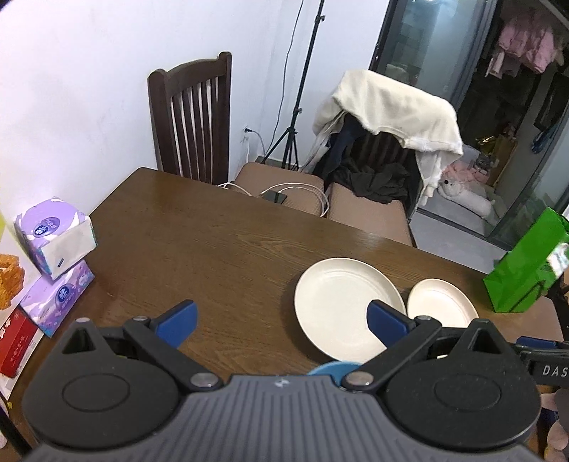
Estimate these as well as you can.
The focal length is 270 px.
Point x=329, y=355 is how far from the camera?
Relative to the camera, point x=329, y=355 sits at a depth of 0.356 metres.
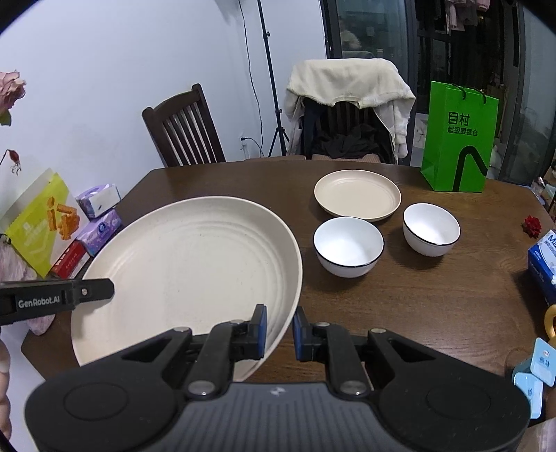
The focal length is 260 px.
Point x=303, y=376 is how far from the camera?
Relative to the camera, point x=303, y=376 sits at a depth of 0.326 metres.
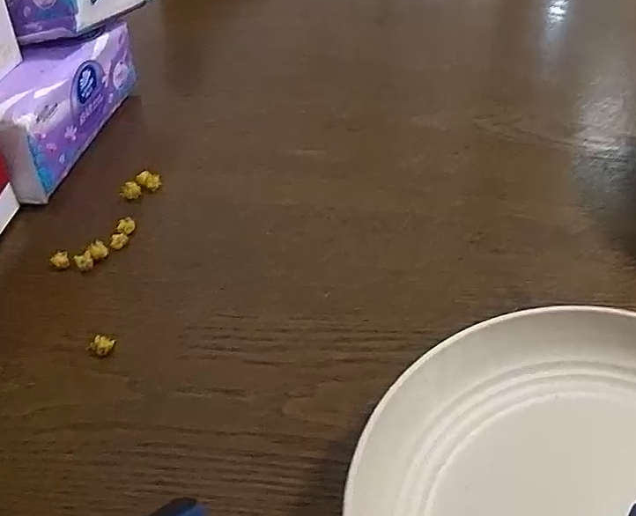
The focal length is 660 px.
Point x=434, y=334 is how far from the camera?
Relative to the camera, point x=434, y=334 sits at a depth of 0.298 metres.
